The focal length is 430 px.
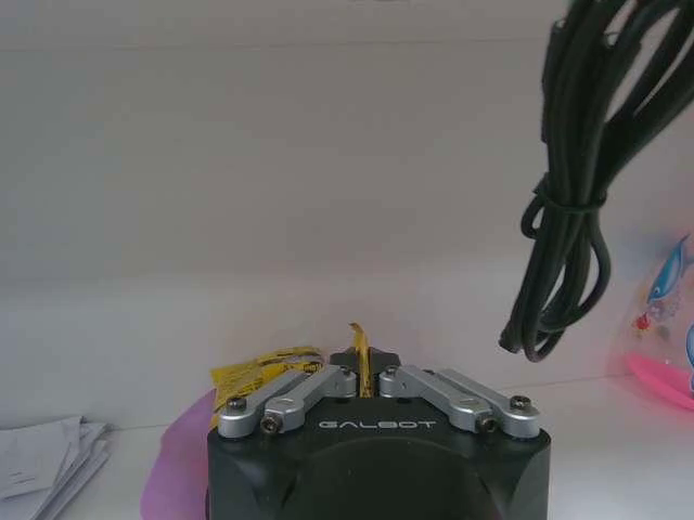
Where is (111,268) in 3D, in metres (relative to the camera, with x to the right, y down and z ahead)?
(-0.213, 0.004, 0.390)

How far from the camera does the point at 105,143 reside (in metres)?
0.361

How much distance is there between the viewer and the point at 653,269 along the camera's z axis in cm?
44.1

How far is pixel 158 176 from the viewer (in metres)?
0.373

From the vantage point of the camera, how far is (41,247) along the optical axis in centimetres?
37.8

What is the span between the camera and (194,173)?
1.231ft

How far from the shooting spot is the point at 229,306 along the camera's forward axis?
41.5 centimetres

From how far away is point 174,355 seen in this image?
42.0 centimetres

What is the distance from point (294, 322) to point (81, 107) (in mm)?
264

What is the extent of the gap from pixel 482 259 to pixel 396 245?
0.089 metres

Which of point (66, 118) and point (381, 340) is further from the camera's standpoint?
point (381, 340)

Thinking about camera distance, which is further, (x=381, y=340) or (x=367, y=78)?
(x=381, y=340)

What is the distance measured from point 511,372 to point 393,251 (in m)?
0.186

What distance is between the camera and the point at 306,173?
38.4 cm

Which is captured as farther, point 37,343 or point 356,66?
point 37,343

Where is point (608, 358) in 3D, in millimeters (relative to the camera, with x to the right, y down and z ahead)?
(297, 105, 469)

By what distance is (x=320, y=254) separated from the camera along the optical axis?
411 millimetres

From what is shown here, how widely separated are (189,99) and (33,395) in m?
0.322

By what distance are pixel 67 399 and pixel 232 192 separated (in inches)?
10.42

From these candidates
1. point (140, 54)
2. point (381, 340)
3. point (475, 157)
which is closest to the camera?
point (140, 54)

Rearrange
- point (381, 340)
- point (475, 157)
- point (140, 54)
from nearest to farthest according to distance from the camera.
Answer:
1. point (140, 54)
2. point (475, 157)
3. point (381, 340)

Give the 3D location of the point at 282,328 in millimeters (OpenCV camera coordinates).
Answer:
(-60, 65, 428)

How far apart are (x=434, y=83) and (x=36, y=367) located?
18.01 inches
